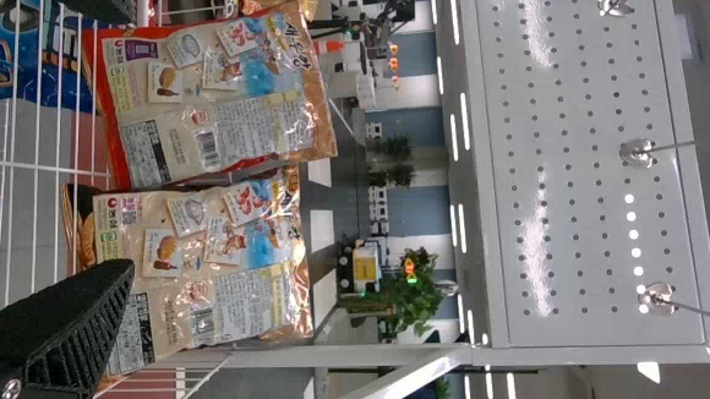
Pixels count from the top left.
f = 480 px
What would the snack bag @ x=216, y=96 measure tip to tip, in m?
0.206
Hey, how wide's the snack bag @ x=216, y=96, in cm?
14.2
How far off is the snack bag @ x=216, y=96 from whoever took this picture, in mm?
455
